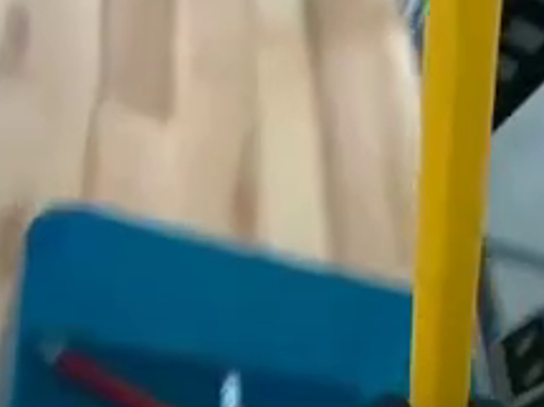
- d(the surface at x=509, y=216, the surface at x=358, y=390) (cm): 179.8
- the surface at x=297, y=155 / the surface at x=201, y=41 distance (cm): 8.7
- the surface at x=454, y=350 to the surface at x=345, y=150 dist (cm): 41.3
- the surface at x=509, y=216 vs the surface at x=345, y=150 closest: surface at x=345, y=150
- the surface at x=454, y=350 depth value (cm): 9.1
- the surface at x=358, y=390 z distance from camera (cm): 38.9
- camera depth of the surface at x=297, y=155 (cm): 47.5
